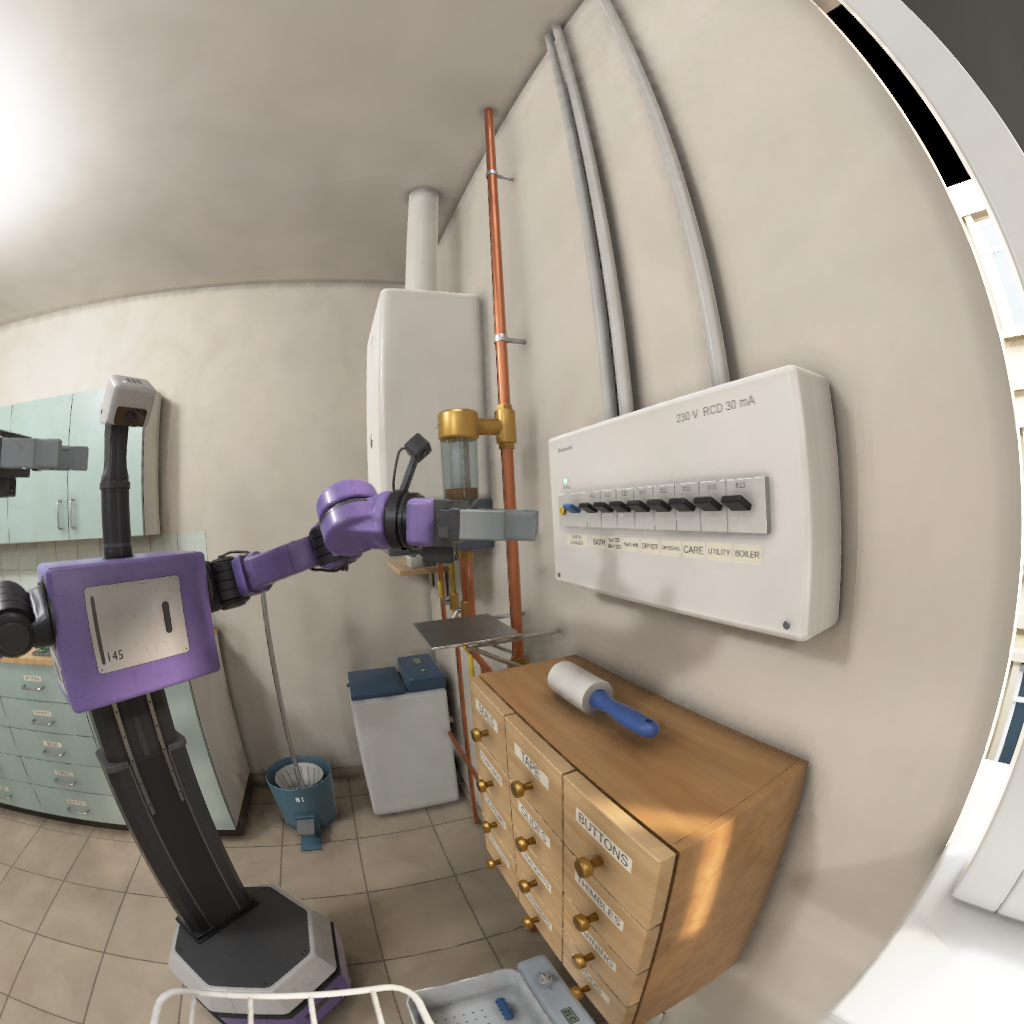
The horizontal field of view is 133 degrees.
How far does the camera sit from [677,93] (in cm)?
40.6

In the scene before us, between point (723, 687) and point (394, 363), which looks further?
point (394, 363)

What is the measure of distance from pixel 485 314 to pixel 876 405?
3.538 ft

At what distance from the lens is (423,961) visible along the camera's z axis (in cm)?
80.2

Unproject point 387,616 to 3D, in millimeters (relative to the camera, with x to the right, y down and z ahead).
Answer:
(-586, 492, 1980)

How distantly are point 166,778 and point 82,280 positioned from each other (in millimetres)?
2126

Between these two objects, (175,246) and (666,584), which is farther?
(175,246)

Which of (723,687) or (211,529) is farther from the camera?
(211,529)

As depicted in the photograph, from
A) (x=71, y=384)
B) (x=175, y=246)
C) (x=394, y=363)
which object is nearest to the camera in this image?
(x=394, y=363)

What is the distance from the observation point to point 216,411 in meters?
1.668

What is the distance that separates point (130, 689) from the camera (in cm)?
51.6

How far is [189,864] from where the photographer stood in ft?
2.039

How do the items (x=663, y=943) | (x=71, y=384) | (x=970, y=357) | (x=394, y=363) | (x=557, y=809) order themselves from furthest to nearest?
(x=71, y=384)
(x=394, y=363)
(x=557, y=809)
(x=663, y=943)
(x=970, y=357)

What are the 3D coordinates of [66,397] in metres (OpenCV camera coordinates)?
(-1.978, -0.508, 1.189)

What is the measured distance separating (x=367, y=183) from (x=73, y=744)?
2.440m

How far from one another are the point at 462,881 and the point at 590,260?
1.851 meters

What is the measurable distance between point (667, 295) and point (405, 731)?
175.2 centimetres

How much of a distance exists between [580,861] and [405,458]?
0.964 m

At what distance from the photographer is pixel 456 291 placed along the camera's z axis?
1434 mm

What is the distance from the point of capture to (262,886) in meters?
0.821

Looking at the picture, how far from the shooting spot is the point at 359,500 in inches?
18.67

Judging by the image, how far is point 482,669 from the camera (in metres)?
1.260

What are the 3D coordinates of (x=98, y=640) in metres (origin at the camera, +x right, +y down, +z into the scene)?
(-0.680, 0.211, 0.475)
